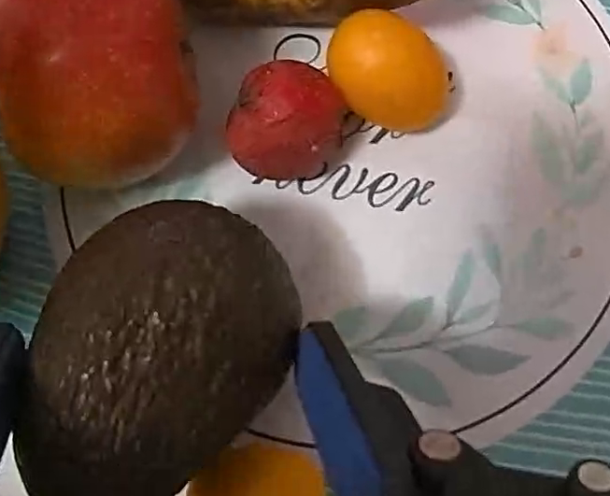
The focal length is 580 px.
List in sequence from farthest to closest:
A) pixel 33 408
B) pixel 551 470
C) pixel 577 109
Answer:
1. pixel 577 109
2. pixel 551 470
3. pixel 33 408

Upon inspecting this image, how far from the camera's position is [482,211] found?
0.16m

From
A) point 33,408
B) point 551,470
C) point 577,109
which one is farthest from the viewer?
point 577,109

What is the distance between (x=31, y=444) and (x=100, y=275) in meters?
0.04

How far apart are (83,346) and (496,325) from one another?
0.11 meters

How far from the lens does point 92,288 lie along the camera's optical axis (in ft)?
0.33

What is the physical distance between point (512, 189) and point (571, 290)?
0.04m

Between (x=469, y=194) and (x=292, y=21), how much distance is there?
0.08 metres

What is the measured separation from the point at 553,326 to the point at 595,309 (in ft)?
0.05

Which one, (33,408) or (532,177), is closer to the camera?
(33,408)

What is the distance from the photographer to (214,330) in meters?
0.10

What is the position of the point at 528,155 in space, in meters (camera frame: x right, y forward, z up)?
(0.070, 0.164, 0.026)

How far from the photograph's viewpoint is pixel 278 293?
0.12 m

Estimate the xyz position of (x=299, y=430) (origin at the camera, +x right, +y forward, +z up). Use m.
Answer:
(0.000, 0.152, -0.050)

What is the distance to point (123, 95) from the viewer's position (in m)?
0.12

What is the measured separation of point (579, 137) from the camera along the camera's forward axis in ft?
0.54

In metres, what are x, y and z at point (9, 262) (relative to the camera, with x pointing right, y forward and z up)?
(-0.095, 0.168, -0.006)

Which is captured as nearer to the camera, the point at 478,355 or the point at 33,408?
the point at 33,408

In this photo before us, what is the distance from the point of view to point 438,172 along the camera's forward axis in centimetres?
16.5

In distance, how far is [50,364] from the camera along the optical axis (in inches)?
3.77

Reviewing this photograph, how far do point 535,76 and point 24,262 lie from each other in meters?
0.18

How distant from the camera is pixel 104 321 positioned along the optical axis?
0.10m
